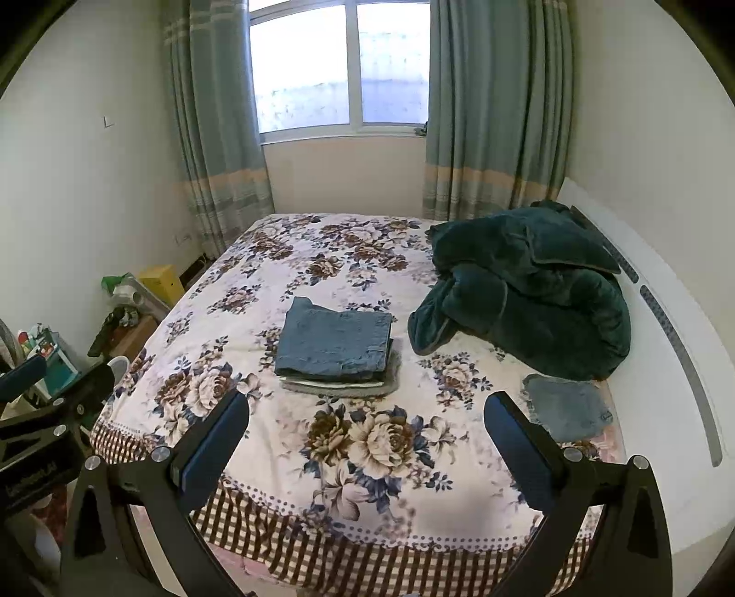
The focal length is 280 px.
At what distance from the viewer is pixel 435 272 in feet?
3.935

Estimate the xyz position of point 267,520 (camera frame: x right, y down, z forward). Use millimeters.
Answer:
(-234, 491, 512)

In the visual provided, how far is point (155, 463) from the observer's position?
0.216 feet

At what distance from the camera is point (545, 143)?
47.28 inches

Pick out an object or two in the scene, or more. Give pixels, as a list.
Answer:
- white headboard (666, 331)

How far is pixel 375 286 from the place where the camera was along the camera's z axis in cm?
114.6

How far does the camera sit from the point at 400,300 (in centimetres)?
107.8

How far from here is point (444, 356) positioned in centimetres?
88.1

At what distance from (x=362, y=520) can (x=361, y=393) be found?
0.343 metres

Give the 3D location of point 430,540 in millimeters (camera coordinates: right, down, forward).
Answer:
(147, 519, 482)

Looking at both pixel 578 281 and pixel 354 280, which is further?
pixel 354 280

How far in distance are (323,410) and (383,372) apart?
8.03 inches

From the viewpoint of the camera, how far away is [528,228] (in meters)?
0.847

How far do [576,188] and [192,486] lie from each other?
1825 mm

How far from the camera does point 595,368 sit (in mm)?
713

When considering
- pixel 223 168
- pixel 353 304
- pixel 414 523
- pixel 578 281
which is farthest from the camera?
pixel 223 168

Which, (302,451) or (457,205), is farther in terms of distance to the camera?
(457,205)

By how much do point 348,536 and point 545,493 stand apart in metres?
0.629
